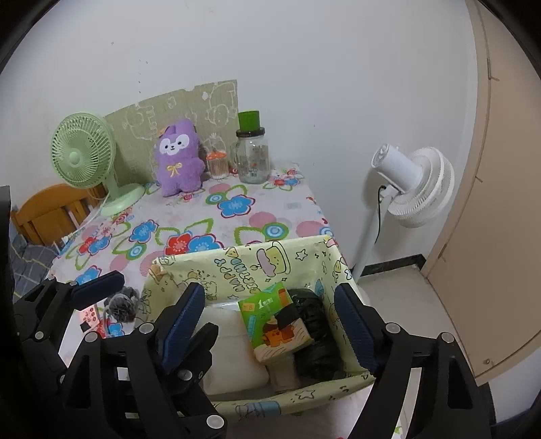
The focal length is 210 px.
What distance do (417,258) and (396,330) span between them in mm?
1393

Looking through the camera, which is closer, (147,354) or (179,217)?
(147,354)

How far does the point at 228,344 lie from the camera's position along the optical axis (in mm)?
170

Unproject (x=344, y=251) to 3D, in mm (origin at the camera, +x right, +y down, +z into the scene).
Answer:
(357, 96, 941)

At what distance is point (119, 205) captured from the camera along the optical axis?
0.487 m

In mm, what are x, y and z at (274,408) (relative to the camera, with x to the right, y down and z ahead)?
(3, 108, 93)

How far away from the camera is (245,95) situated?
50.4cm

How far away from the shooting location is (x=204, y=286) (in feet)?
0.736

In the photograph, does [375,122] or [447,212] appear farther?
[447,212]

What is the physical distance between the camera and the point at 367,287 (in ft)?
3.541

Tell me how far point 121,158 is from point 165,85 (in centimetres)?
29.1

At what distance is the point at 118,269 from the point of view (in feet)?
1.043

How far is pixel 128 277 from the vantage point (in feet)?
0.993

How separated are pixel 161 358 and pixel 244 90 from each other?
2.050 ft

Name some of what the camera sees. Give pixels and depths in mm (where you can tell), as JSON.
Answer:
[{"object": "white floor fan", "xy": [413, 182], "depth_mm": 504}, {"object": "yellow cartoon-print fabric bin", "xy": [243, 267], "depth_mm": 217}, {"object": "purple plush", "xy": [178, 157], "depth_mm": 484}, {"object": "white folded cloth", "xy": [233, 355], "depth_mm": 164}, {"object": "pink packet", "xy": [90, 316]}, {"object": "green tissue pack", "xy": [274, 321], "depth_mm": 185}]

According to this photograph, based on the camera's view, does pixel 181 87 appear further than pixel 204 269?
Yes

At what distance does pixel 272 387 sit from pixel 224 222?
313mm

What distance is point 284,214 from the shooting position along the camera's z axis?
1.359ft
